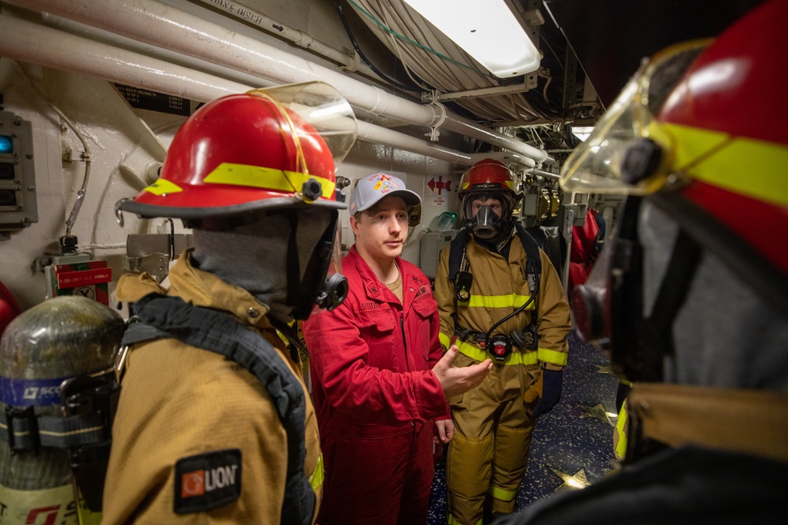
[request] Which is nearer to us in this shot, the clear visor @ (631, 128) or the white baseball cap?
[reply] the clear visor
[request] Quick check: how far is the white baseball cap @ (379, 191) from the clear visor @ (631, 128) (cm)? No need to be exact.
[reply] 80 centimeters
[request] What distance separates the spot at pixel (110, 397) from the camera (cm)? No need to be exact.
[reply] 65 centimeters
